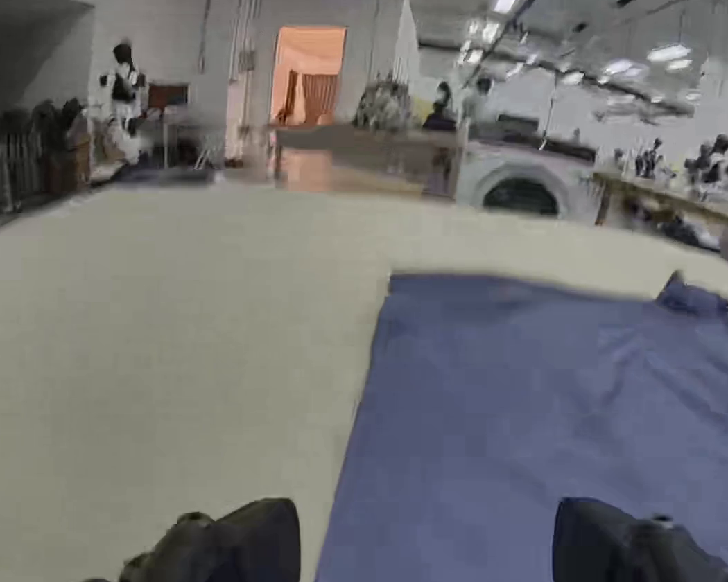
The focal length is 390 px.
The z-distance from the camera to the point at <157, 336> is 0.36 m.
The point at <704, 27> is at a depth of 4.16 m.
The depth of the point at <288, 358> is 0.35 m.
Looking at the point at <526, 336> and the point at <716, 100>, what sits nearer the lens is the point at <526, 336>.
The distance separating the point at <288, 358> and the point at <157, 336> is roughly 0.14 m.
The vector from the point at <704, 27> to the point at <596, 339> has a length of 8.28 m.
The point at <153, 105> appears at a camera distance of 4.50 m.
The point at <596, 339> sits 0.41 m from the camera.
